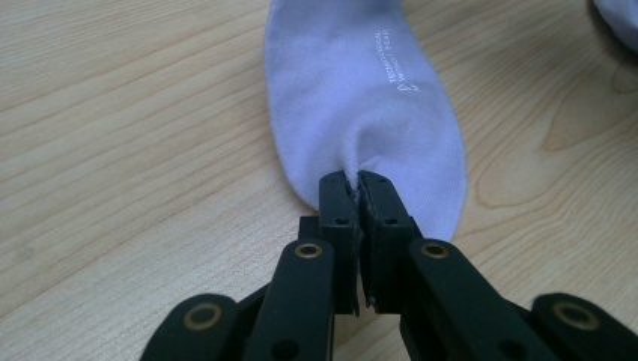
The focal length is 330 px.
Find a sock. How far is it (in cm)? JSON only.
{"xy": [361, 115], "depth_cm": 10.2}
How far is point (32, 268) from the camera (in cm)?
10.4
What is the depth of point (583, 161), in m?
0.136
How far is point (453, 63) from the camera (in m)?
0.154
